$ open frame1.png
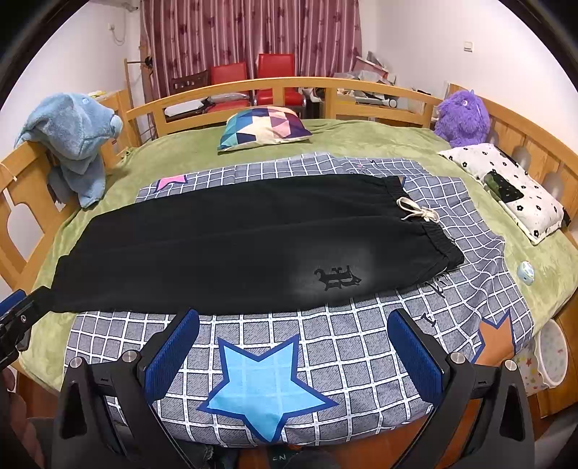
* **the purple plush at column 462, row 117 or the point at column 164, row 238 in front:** The point at column 164, row 238
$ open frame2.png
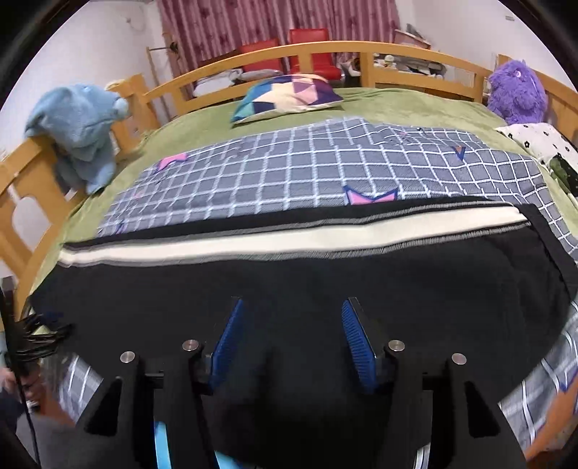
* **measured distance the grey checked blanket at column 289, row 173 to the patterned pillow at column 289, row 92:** 45 cm
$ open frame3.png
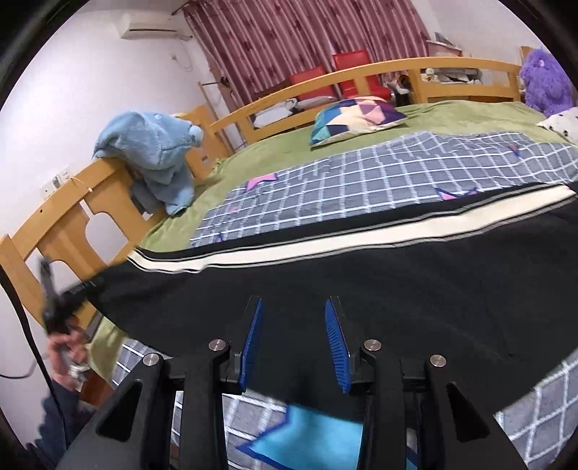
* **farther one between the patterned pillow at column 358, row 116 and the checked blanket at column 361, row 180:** The patterned pillow
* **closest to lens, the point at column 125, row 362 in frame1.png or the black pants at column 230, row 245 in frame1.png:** The point at column 125, row 362 in frame1.png
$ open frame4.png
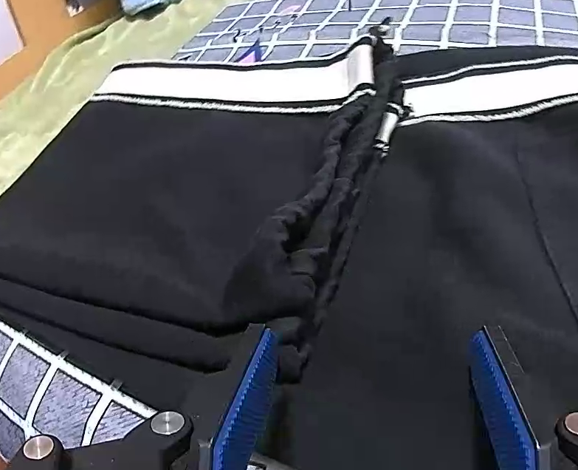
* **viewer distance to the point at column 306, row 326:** 17 cm
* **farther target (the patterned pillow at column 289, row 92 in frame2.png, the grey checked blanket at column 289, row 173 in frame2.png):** The patterned pillow
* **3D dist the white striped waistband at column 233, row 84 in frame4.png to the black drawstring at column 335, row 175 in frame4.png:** 14 cm
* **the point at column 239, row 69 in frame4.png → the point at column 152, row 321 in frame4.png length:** 21 cm
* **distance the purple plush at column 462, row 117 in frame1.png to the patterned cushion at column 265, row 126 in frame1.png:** 104 cm
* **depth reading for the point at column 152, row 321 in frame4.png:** 20 cm
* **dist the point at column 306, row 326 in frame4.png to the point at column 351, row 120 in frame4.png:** 13 cm
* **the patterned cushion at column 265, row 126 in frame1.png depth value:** 77 cm
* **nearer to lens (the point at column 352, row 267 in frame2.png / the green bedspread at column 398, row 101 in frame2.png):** The point at column 352, row 267 in frame2.png
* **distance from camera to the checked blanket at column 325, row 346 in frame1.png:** 28 cm
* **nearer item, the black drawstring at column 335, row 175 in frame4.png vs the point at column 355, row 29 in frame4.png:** The black drawstring at column 335, row 175 in frame4.png
